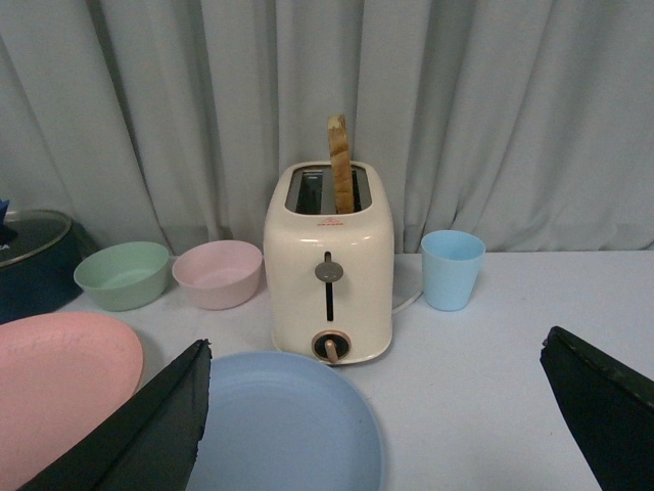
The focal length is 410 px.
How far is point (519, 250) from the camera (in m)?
0.623
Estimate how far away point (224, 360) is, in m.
0.417
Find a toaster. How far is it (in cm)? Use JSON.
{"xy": [328, 258], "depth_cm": 35.9}
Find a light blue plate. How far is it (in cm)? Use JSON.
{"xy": [291, 427], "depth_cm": 36.9}
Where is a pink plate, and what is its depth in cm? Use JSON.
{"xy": [72, 365], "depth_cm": 43.7}
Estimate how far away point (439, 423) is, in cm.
37.5
